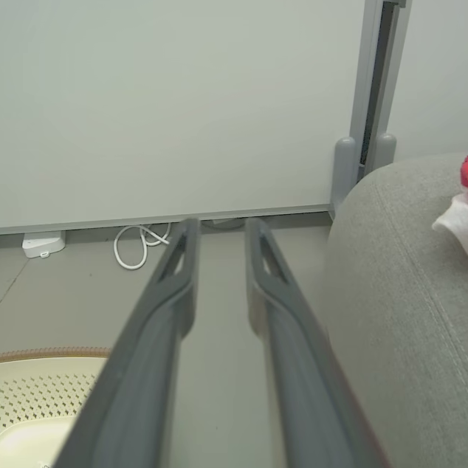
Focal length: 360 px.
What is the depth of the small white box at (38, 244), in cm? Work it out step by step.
Physical span ≈ 9.8 cm
Edges: (22, 245), (65, 243)
Span in pixels = √((65 - 22)² + (245 - 243)²) = 43 px
Depth = focal length × physical span / span in pixels = 360 × 9.8 / 43 = 82.0 cm
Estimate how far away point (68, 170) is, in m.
0.75
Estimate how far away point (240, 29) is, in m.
0.59
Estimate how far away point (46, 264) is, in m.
0.85
